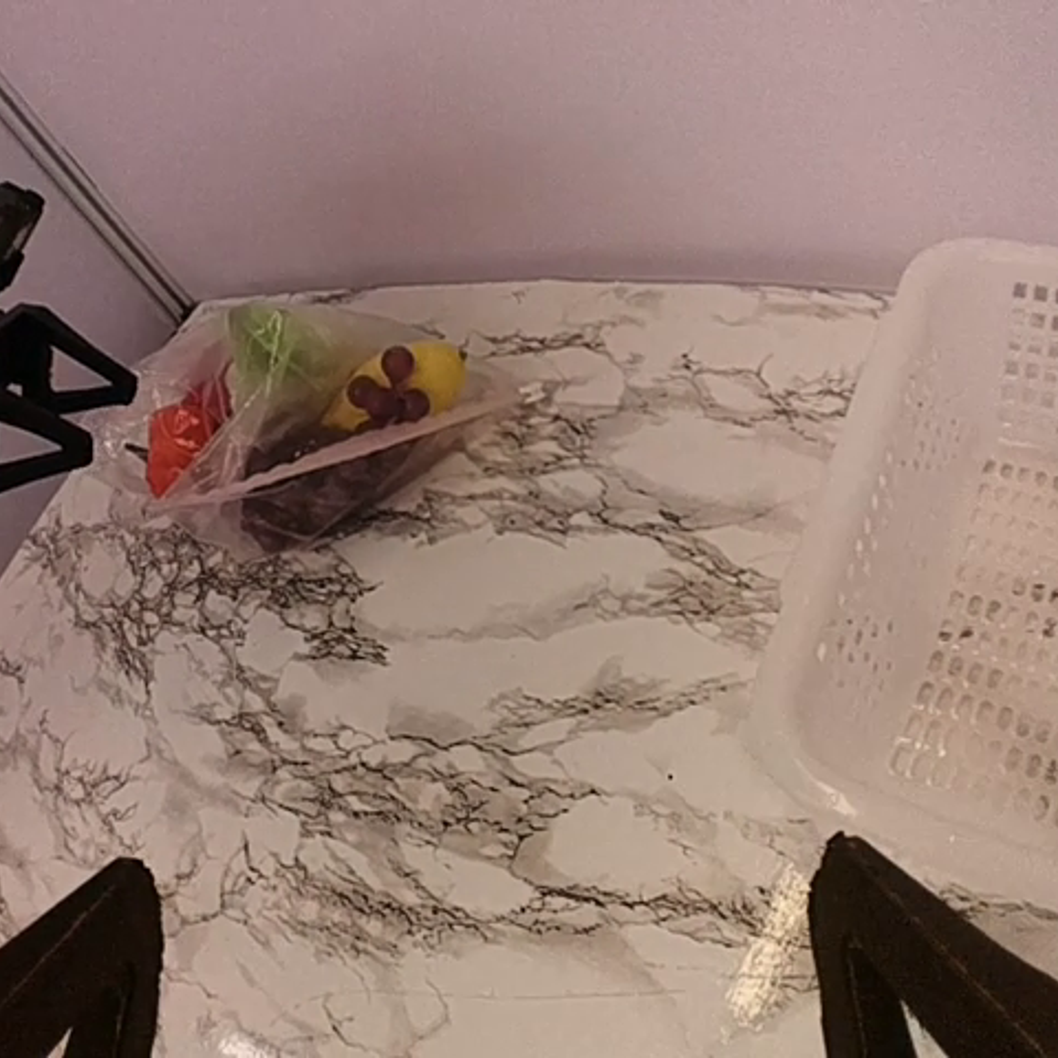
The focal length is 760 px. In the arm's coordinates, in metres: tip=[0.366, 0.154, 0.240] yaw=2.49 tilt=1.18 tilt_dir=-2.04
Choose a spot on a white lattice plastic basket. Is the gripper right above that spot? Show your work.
White lattice plastic basket: pixel (979, 684)
Where the gripper would land: (716, 981)
Offset right in the image ≈ 0.137 m
Offset up in the image ≈ 0.098 m
Image right, in the arm's axes = (cos(yaw), sin(yaw)) = (cos(2.49), sin(2.49)) = (-0.795, 0.606)
Image up, in the arm's axes = (-sin(yaw), cos(yaw)) = (-0.606, -0.795)
Move = offset right × image right + offset up × image up = 0.137 × (-0.795, 0.606) + 0.098 × (-0.606, -0.795) = (-0.168, 0.005) m
Goal = tip + move = (0.366, 0.154) + (-0.168, 0.005) = (0.198, 0.159) m
Distance to move = √((-0.168)² + 0.005²) = 0.168 m
Lined up (within 0.02 m)? 0.168 ≥ 0.02, so no
